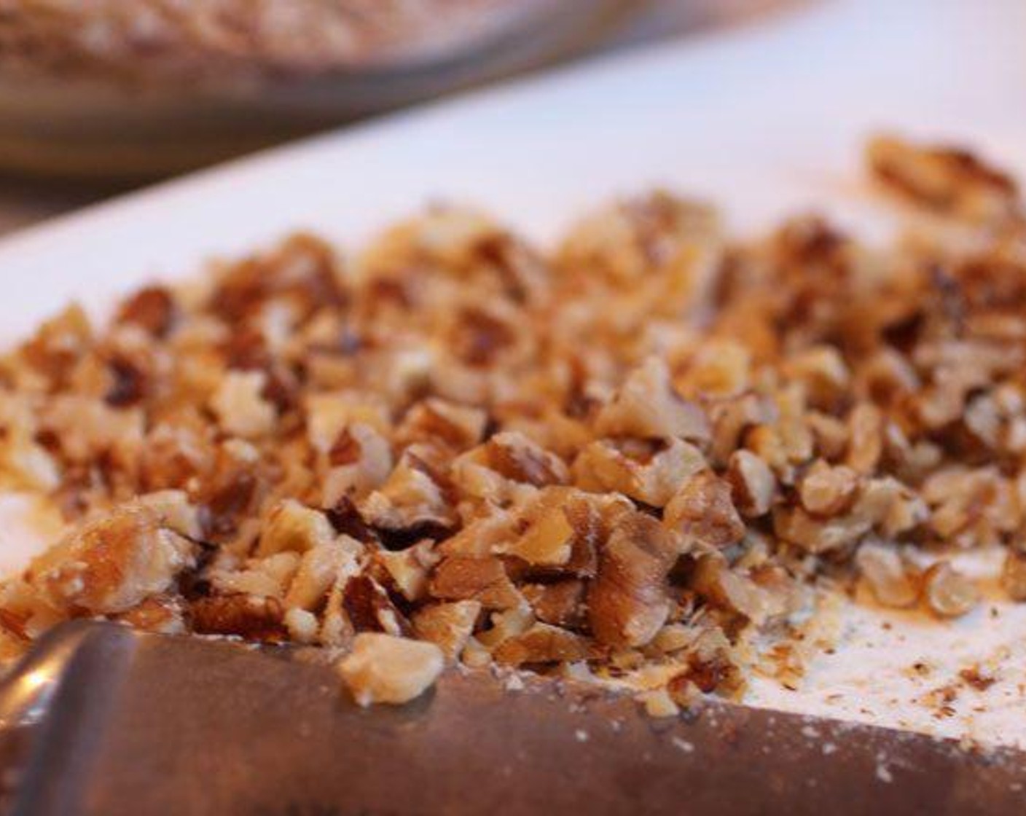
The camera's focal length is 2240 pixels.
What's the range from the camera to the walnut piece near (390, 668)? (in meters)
approx. 0.191 meters

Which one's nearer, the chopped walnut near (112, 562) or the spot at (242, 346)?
the chopped walnut near (112, 562)

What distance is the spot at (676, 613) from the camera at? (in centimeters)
approx. 20.7 centimeters

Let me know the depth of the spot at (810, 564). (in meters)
approx. 0.219 meters

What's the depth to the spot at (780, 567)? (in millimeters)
approx. 216 millimeters

